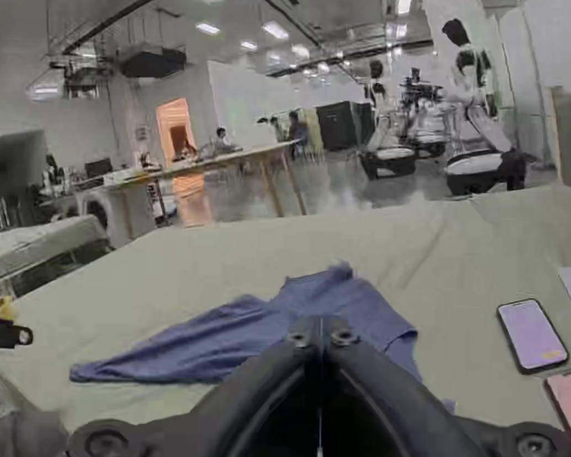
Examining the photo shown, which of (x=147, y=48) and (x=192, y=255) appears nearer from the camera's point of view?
(x=192, y=255)

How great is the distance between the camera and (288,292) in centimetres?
70.7

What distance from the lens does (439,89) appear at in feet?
6.71

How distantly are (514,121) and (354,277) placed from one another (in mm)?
4099

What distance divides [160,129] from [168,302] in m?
8.33

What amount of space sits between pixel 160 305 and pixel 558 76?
337.6 cm

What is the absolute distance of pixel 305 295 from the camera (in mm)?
671

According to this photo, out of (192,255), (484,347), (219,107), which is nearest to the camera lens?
(484,347)

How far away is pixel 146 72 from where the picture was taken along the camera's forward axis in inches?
259.50

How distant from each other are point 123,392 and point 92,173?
7.93 metres

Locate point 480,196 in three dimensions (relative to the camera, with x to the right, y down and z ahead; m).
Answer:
(0.721, -0.101, 1.003)

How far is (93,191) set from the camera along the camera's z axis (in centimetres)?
275.9

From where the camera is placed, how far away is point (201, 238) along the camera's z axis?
1345 mm

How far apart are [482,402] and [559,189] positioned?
927 millimetres

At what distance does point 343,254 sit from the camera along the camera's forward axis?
851mm

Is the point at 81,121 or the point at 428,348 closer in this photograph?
the point at 428,348

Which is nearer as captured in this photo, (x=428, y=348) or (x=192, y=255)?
(x=428, y=348)

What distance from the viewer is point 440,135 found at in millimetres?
4434

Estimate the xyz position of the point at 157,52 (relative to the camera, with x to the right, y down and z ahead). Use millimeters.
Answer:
(-3047, -3870, 5987)

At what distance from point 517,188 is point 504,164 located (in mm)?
244

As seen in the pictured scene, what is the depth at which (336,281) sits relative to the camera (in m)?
0.69

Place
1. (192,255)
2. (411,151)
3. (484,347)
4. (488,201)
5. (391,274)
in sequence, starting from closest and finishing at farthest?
(484,347), (391,274), (488,201), (192,255), (411,151)

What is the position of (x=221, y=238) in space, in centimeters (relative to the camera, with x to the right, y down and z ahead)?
(-26.6, 4.3, 128.9)
